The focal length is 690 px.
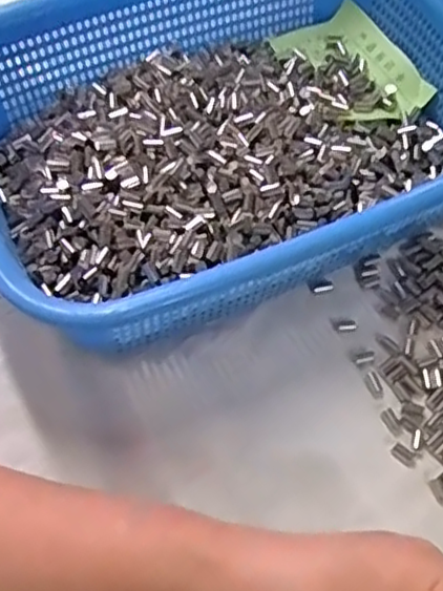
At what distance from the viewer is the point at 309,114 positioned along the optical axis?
1.303ft

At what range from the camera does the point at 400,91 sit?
42.3 centimetres

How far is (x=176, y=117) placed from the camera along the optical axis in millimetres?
387

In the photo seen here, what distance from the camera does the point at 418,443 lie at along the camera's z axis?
1.095 feet

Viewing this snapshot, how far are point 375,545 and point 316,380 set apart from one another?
118 mm

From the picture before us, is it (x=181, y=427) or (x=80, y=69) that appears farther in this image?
(x=80, y=69)

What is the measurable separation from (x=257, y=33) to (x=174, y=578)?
0.347 metres

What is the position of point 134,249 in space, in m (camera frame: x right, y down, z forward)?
(-0.043, -0.022, 0.346)

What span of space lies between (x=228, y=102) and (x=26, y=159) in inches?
4.57

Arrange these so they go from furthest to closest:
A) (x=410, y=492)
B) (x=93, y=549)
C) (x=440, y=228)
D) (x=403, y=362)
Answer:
1. (x=440, y=228)
2. (x=403, y=362)
3. (x=410, y=492)
4. (x=93, y=549)

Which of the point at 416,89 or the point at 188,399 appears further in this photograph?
the point at 416,89

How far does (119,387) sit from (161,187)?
0.347 feet

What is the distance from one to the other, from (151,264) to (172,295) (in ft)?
0.182

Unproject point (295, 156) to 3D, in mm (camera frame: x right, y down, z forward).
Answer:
(40, -74, 377)

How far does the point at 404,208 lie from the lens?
12.66 inches

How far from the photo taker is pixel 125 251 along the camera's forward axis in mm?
349

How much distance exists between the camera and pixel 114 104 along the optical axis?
39.9cm

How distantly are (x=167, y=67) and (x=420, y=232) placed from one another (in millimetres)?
175

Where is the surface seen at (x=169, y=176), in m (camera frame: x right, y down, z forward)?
(-0.027, -0.061, 0.367)

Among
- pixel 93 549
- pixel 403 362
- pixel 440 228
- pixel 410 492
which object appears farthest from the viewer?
pixel 440 228

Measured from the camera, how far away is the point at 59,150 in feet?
1.248

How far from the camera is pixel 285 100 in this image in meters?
0.406
